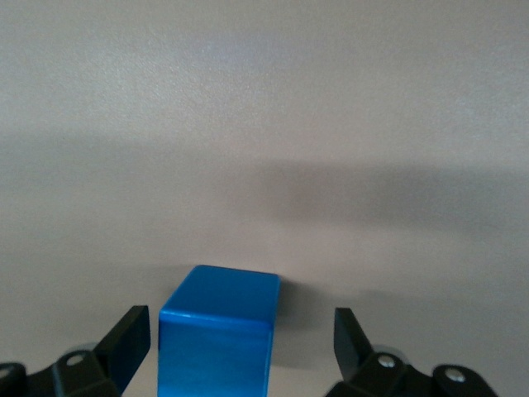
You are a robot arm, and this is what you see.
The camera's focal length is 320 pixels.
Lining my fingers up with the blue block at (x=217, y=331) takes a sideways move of 1 centimeter to the left.
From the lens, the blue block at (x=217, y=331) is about 13 centimeters away.
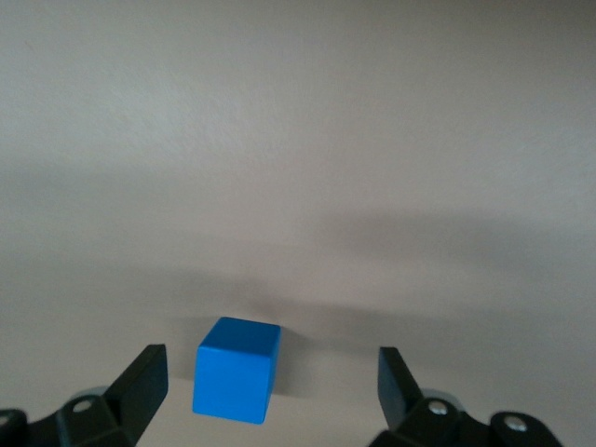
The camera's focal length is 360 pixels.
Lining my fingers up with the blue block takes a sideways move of 3 centimeters to the left.
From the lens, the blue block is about 23 centimeters away.
